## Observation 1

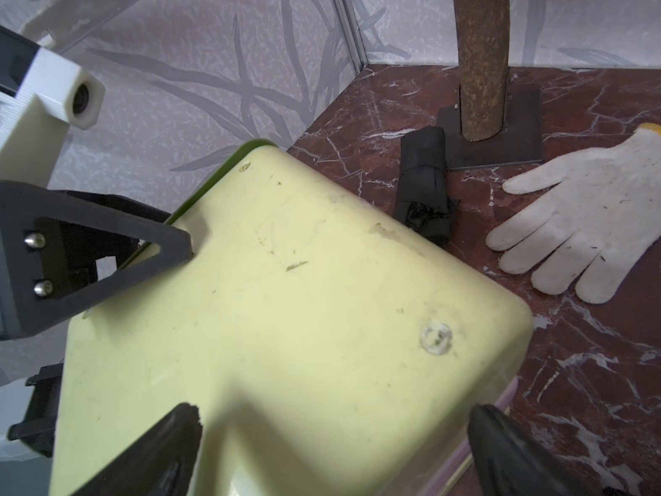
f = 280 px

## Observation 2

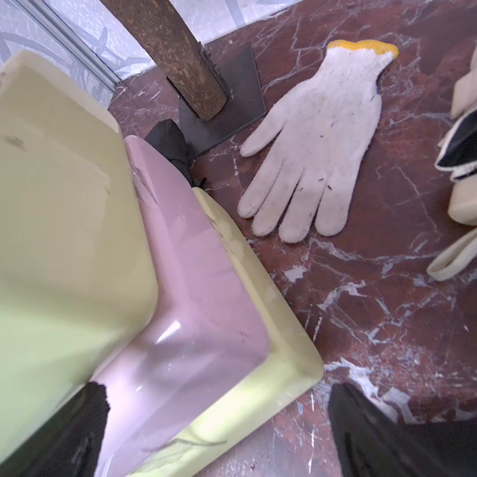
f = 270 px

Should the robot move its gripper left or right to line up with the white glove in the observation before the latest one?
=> Right.
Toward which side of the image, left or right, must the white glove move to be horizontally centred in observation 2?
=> Left.
